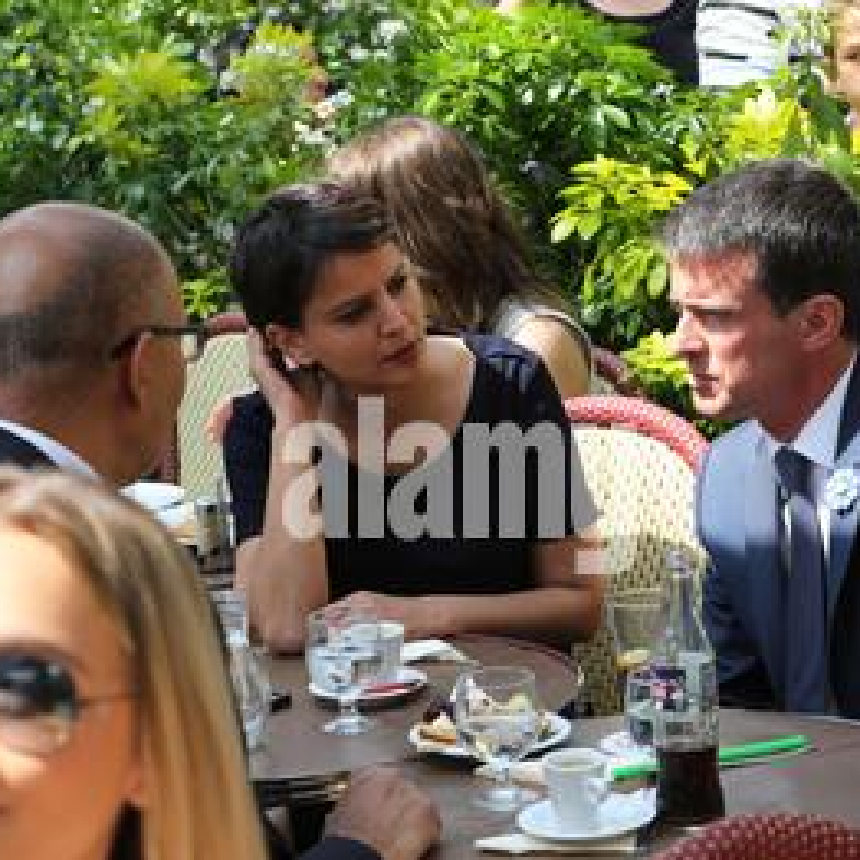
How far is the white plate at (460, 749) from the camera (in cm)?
362.7
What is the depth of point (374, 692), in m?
3.914
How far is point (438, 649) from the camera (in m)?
4.211
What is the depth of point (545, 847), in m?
3.150
